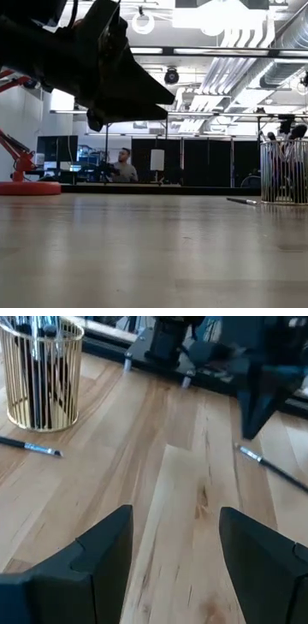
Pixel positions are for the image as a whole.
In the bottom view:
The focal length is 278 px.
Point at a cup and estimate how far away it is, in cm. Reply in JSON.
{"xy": [41, 372], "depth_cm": 27.6}
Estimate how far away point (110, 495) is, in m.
0.266
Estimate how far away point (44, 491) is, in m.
0.250
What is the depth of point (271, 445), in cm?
40.9
